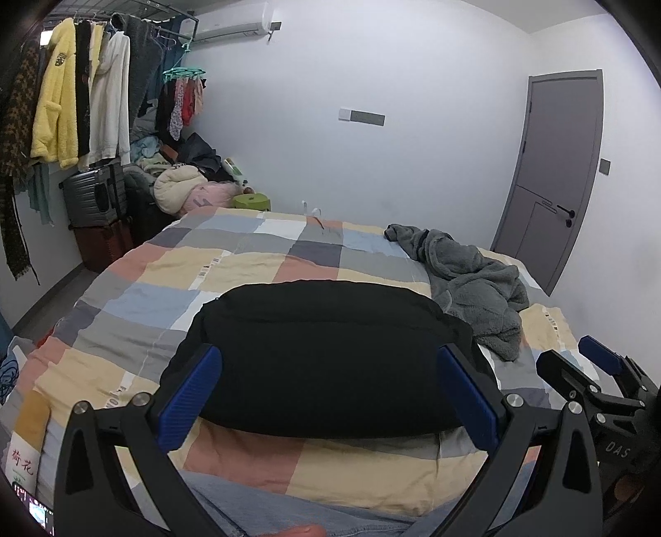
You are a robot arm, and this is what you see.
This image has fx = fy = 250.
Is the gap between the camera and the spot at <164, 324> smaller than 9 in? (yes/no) No.
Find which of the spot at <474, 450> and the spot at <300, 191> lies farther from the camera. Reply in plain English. Probably the spot at <300, 191>.
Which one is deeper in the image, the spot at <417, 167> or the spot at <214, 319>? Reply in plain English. The spot at <417, 167> lies farther out.
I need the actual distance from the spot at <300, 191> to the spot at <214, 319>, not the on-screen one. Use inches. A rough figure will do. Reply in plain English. ~69 in
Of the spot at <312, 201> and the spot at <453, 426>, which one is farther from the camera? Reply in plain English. The spot at <312, 201>, by depth.
